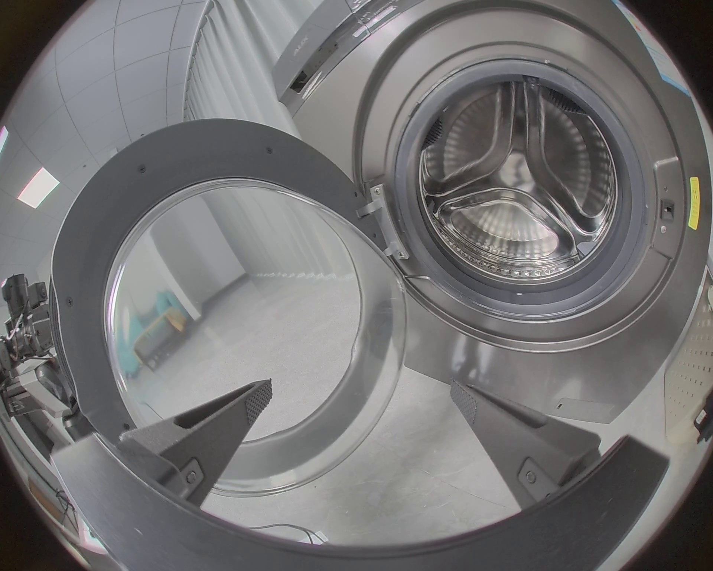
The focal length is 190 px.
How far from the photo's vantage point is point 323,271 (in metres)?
1.546

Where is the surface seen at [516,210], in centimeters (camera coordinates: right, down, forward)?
(38.6, -17.9, 36.7)

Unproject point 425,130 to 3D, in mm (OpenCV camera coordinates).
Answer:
(78, -178, 178)

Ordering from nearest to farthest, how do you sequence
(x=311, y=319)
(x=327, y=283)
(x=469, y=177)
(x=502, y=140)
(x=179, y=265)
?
(x=502, y=140) → (x=469, y=177) → (x=311, y=319) → (x=327, y=283) → (x=179, y=265)

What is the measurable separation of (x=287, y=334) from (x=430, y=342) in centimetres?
91.0

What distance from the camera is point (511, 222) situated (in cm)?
38.5

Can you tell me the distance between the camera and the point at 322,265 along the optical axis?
1500mm

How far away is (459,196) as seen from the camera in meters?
0.447

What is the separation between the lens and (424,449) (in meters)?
0.354

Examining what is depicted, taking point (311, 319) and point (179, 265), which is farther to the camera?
point (179, 265)

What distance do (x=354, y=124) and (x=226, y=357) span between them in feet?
4.704

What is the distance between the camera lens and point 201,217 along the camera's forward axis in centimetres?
238.6

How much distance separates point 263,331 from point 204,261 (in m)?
2.222

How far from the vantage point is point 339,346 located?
0.815 m

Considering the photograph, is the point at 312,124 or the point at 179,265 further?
the point at 179,265

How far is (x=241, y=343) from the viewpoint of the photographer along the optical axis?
1191mm

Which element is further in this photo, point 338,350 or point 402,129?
point 338,350

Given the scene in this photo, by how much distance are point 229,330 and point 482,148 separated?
1911 mm

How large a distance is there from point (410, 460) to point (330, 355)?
1.678 ft

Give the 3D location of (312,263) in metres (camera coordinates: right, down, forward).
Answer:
(-0.366, -0.183, 1.573)

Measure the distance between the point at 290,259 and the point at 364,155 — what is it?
5.466 feet

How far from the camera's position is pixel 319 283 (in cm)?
154.3

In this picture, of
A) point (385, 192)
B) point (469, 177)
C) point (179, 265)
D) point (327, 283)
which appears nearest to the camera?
point (385, 192)
